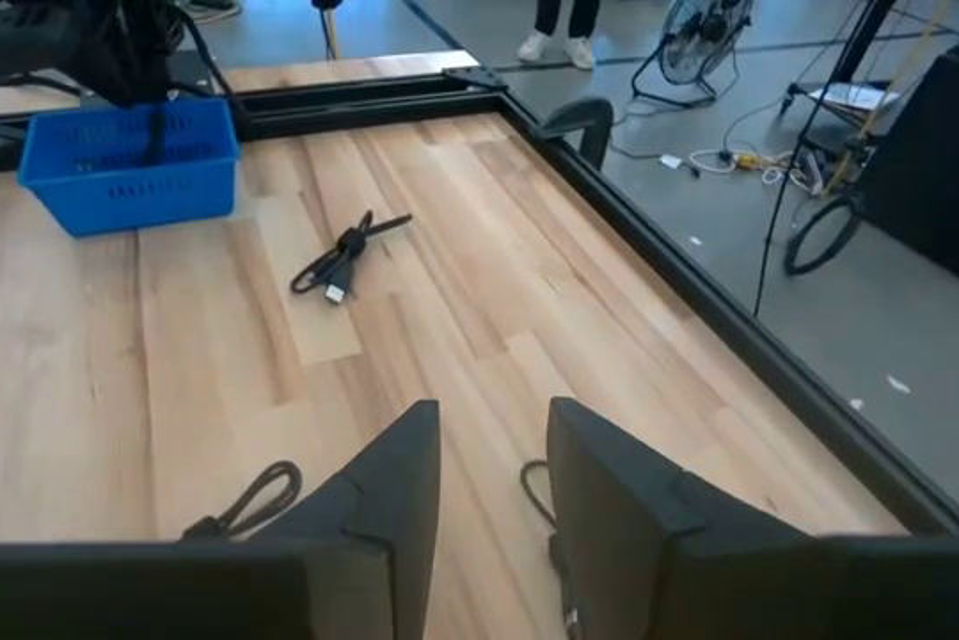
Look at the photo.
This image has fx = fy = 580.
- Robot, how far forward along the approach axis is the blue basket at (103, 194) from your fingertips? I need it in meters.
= 0.333
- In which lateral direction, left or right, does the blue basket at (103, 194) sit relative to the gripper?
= left
